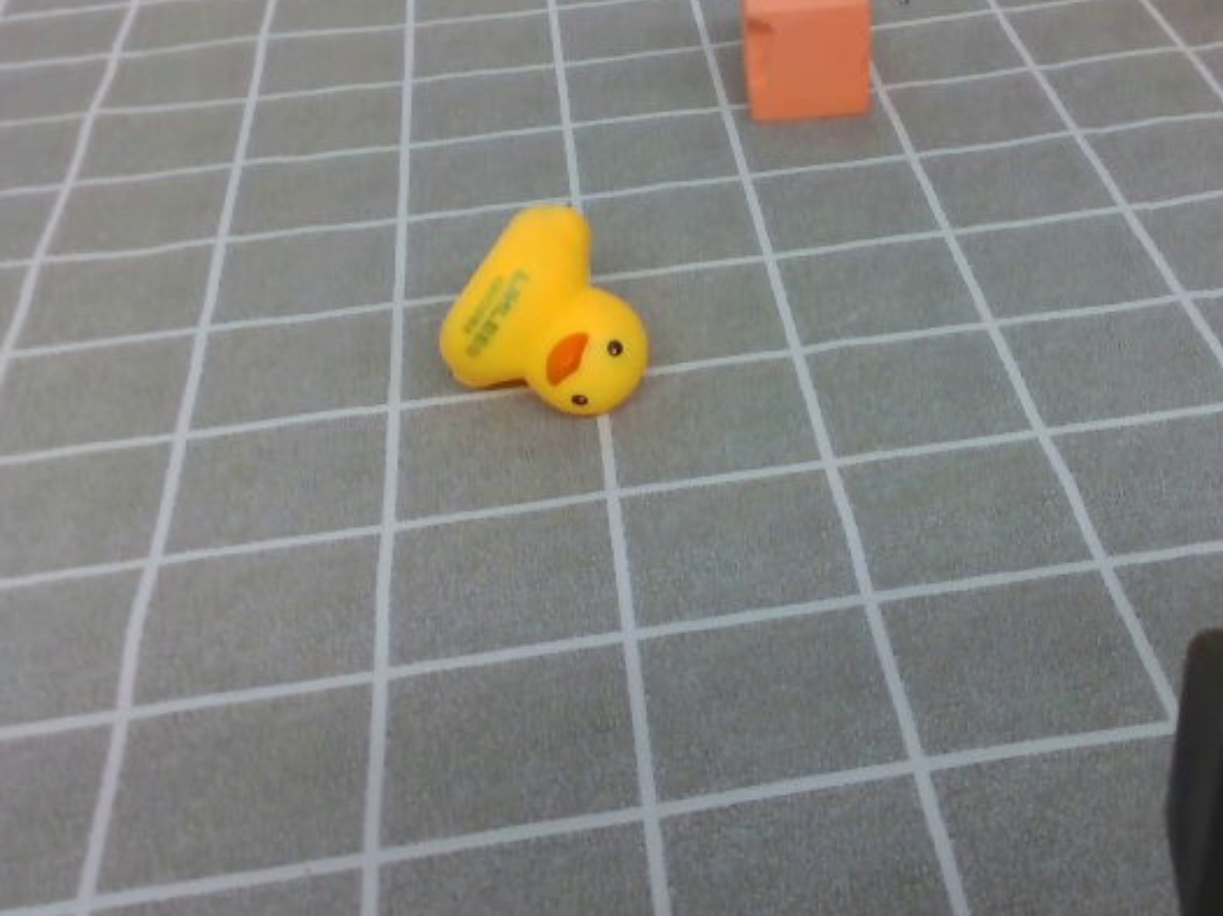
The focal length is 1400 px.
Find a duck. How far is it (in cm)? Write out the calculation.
Position in the image: (528, 321)
Edges: (477, 268), (640, 381)
Apparent size = √((640 - 477)² + (381 - 268)²) = 198 px
Physical size ≈ 4.5 cm
Distance = focal length × physical size / apparent size = 1400 × 4.5 / 198 = 31.8 cm
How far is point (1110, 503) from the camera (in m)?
0.304
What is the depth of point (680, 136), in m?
0.430
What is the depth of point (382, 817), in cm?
25.6
